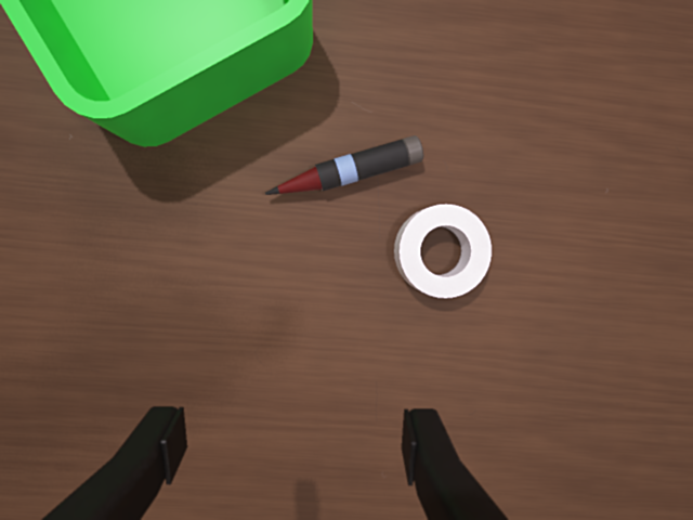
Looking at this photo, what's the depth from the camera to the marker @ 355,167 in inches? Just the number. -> 11.1
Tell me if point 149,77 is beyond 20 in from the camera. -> no
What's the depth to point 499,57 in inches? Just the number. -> 11.9
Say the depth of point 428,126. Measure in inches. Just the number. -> 11.9
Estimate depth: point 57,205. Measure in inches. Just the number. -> 11.3
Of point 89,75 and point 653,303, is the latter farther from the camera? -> yes
